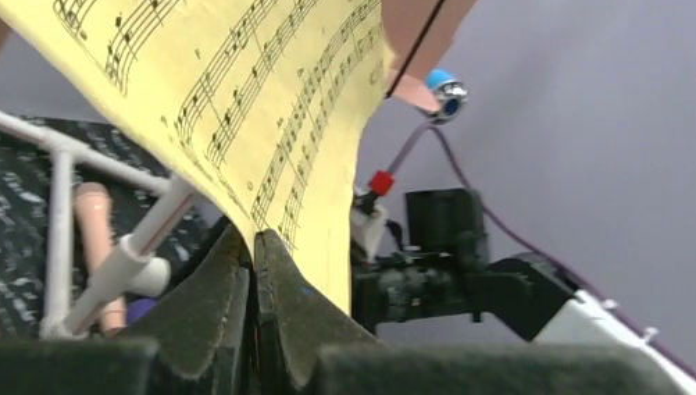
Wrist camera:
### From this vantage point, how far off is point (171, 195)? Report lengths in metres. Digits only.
0.502

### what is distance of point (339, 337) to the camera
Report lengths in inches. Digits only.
3.2

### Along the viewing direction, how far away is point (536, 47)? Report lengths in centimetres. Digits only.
81.6

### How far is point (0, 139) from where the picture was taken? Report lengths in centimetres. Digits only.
77.7

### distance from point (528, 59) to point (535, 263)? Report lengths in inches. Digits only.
14.5

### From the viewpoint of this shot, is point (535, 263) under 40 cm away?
No.

